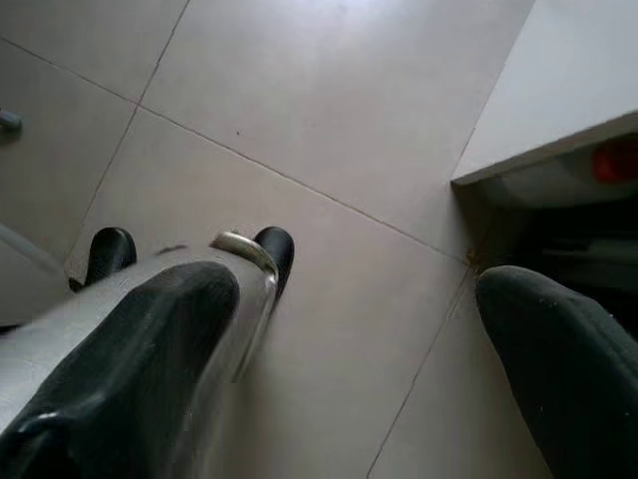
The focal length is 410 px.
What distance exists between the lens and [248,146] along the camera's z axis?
2.162 ft

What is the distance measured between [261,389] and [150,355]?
643mm

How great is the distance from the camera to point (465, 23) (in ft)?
2.11

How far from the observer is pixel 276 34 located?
0.65 m

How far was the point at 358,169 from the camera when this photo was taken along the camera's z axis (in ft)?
2.15

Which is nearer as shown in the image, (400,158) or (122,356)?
(122,356)

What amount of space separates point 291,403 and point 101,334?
649mm

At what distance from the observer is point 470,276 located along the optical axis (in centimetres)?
65.8

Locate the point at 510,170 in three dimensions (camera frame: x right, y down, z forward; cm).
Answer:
(23.6, -8.2, 49.3)

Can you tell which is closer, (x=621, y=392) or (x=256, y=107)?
(x=621, y=392)

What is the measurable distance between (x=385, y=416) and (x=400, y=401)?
0.116 feet

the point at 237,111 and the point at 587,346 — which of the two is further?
the point at 237,111

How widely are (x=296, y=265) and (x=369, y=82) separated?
1.050 feet

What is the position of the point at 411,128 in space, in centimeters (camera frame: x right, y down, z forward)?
(14.9, -17.5, 65.0)

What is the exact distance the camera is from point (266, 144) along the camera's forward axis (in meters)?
0.66

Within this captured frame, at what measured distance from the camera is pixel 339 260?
0.66m

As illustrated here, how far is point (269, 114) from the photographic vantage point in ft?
2.15

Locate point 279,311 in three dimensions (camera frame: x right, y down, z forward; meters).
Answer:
(-0.065, 0.123, 0.658)

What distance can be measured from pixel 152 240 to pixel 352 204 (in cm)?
33.6

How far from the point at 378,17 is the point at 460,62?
0.494 feet

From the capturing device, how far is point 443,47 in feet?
2.12
